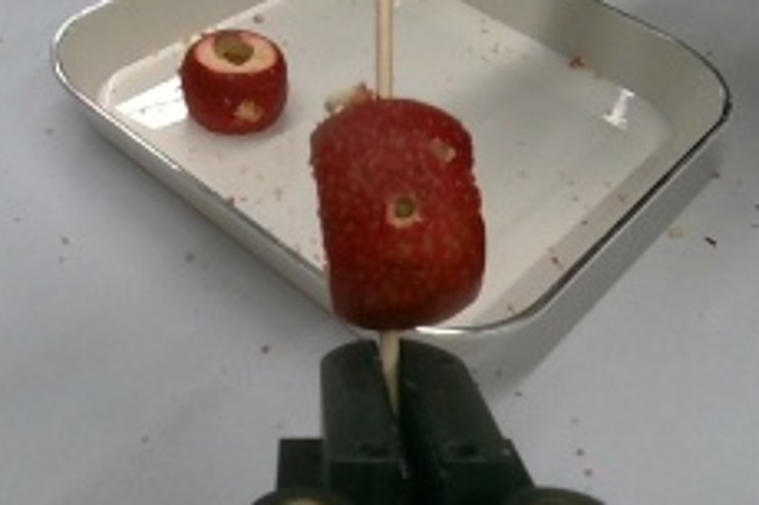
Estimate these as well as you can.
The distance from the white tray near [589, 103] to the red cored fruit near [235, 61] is 0.109 m.
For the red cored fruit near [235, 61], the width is 0.027 m.
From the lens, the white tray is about 0.220 m away.
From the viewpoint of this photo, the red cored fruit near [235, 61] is 0.196 m away.
